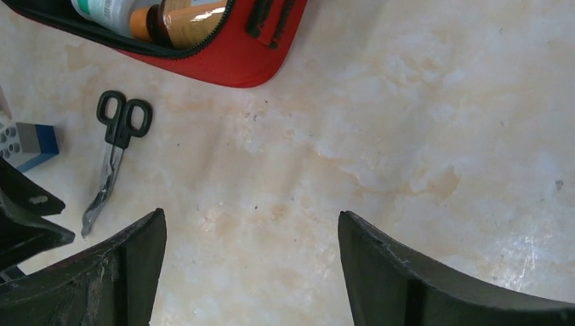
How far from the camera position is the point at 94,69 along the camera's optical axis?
0.344 meters

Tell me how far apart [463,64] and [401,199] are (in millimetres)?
91

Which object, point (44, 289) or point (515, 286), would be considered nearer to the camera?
point (44, 289)

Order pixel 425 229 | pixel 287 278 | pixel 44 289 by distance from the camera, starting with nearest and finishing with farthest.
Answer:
1. pixel 44 289
2. pixel 425 229
3. pixel 287 278

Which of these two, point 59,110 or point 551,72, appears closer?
point 551,72

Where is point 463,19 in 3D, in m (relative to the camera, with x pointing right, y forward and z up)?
(0.107, 0.231, 0.087)

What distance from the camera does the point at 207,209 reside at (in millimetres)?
297

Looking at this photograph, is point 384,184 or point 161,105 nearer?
point 384,184

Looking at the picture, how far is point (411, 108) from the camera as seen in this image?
0.241 metres

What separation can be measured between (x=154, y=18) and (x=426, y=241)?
0.240 m

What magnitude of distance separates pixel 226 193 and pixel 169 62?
11.6cm

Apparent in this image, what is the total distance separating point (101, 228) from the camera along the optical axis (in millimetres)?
341

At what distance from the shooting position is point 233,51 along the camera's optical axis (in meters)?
0.217

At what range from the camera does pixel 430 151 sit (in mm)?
237

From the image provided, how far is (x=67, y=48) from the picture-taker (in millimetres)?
359

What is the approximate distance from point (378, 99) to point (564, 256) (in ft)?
0.450

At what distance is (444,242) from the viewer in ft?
0.767

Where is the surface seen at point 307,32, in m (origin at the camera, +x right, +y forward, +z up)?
(0.014, 0.267, 0.093)

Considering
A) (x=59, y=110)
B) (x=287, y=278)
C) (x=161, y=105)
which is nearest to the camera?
(x=287, y=278)

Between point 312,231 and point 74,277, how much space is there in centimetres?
20.0

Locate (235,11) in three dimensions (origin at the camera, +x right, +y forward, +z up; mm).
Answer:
(-28, 196, 81)

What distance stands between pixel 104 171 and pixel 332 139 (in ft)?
0.728

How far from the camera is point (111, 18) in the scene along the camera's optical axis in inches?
10.63
